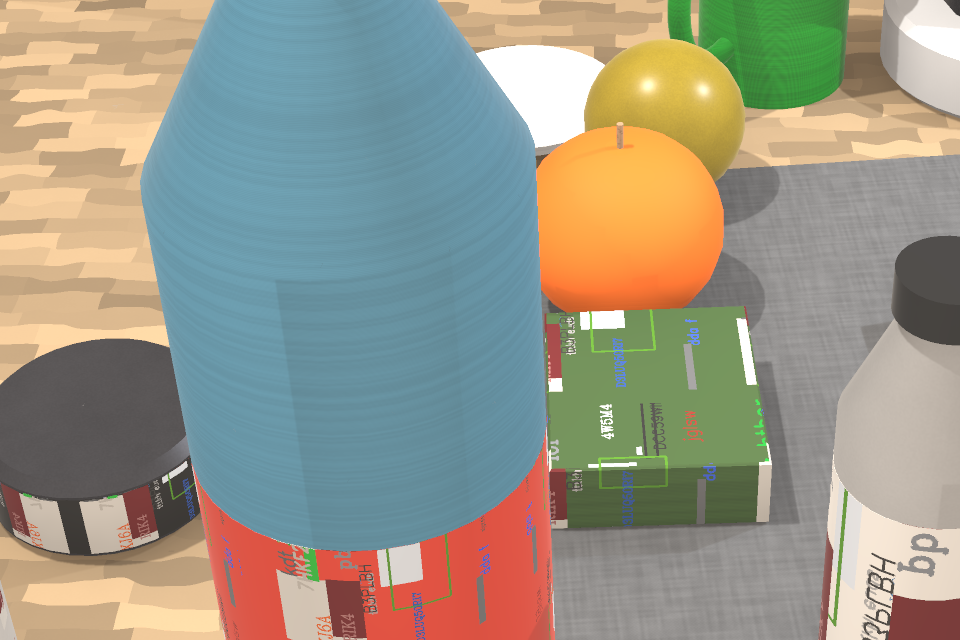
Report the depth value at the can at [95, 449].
66.7 cm

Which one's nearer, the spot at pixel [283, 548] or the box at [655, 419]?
the spot at pixel [283, 548]

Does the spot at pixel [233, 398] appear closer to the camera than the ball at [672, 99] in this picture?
yes

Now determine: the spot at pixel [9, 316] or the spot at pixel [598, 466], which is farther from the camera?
the spot at pixel [9, 316]

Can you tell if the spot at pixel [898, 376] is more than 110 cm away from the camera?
no

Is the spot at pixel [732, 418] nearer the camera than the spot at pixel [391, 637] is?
no

